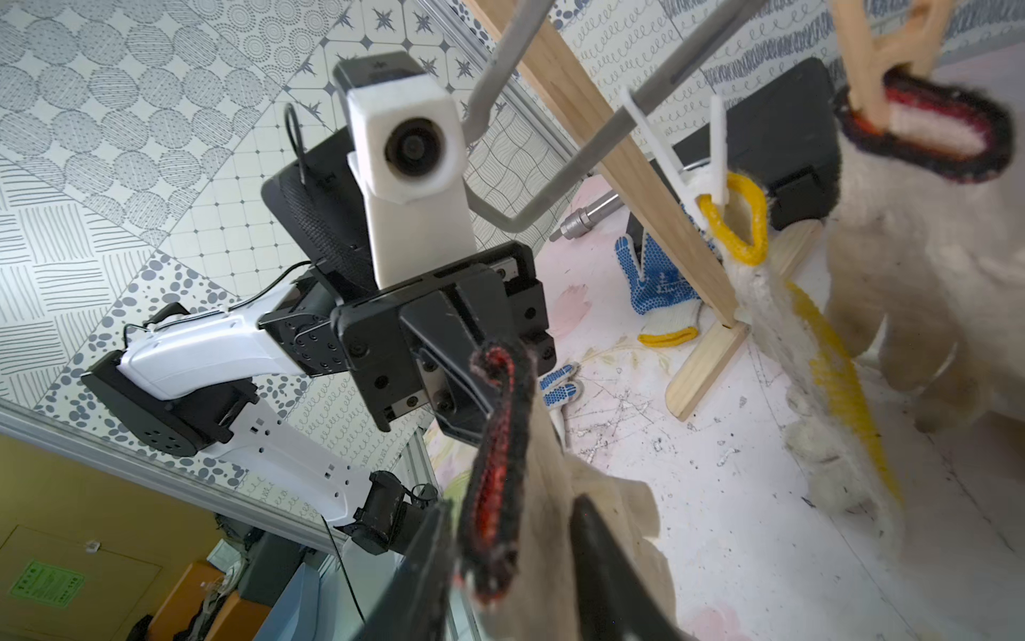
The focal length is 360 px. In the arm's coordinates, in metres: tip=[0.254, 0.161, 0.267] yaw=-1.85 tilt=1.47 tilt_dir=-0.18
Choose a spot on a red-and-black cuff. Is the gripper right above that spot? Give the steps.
Red-and-black cuff: at (921, 127)
Spot straight below the gripper: below the picture
Error right in the picture ≈ 0.150 m
Error up in the picture ≈ 0.080 m
Picture right, in the arm's axes = (cos(yaw), sin(yaw)) = (cos(-1.85), sin(-1.85)) = (-0.276, -0.961)
Picture up, in the arm's axes = (-sin(yaw), cos(yaw)) = (0.961, -0.276)
Move = error right × picture right + error up × picture up = 0.150 × (-0.276, -0.961) + 0.080 × (0.961, -0.276) = (0.035, -0.166) m
New position = tip + move = (0.254, 0.161) + (0.035, -0.166) = (0.289, -0.005) m
Distance to move = √(0.035² + (-0.166)²) = 0.170 m
Lined up (within 0.02 m)? 0.170 ≥ 0.02, so no
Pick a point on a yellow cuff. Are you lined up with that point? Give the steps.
Yellow cuff: at (732, 222)
Spot straight below the gripper: below the picture
Error right in the picture ≈ 0.098 m
Error up in the picture ≈ 0.116 m
Picture right, in the arm's axes = (cos(yaw), sin(yaw)) = (cos(-1.85), sin(-1.85)) = (-0.276, -0.961)
Picture up, in the arm's axes = (-sin(yaw), cos(yaw)) = (0.961, -0.276)
Move = error right × picture right + error up × picture up = 0.098 × (-0.276, -0.961) + 0.116 × (0.961, -0.276) = (0.084, -0.126) m
New position = tip + move = (0.254, 0.161) + (0.084, -0.126) = (0.338, 0.035) m
Distance to move = √(0.084² + (-0.126)²) = 0.151 m
Lined up (within 0.02 m)? 0.151 ≥ 0.02, so no
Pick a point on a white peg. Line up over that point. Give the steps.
White peg: at (715, 150)
Spot straight below the gripper: below the picture
Error right in the picture ≈ 0.110 m
Error up in the picture ≈ 0.129 m
Picture right, in the arm's axes = (cos(yaw), sin(yaw)) = (cos(-1.85), sin(-1.85)) = (-0.276, -0.961)
Picture up, in the arm's axes = (-sin(yaw), cos(yaw)) = (0.961, -0.276)
Move = error right × picture right + error up × picture up = 0.110 × (-0.276, -0.961) + 0.129 × (0.961, -0.276) = (0.094, -0.141) m
New position = tip + move = (0.254, 0.161) + (0.094, -0.141) = (0.348, 0.020) m
Distance to move = √(0.094² + (-0.141)²) = 0.169 m
Lined up already (within 0.02 m)? 0.169 ≥ 0.02, so no
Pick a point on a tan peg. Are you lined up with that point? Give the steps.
Tan peg: at (881, 50)
Spot straight below the gripper: below the picture
Error right in the picture ≈ 0.154 m
Error up in the picture ≈ 0.096 m
Picture right, in the arm's axes = (cos(yaw), sin(yaw)) = (cos(-1.85), sin(-1.85)) = (-0.276, -0.961)
Picture up, in the arm's axes = (-sin(yaw), cos(yaw)) = (0.961, -0.276)
Move = error right × picture right + error up × picture up = 0.154 × (-0.276, -0.961) + 0.096 × (0.961, -0.276) = (0.050, -0.174) m
New position = tip + move = (0.254, 0.161) + (0.050, -0.174) = (0.304, -0.013) m
Distance to move = √(0.050² + (-0.174)²) = 0.181 m
Lined up (within 0.02 m)? 0.181 ≥ 0.02, so no
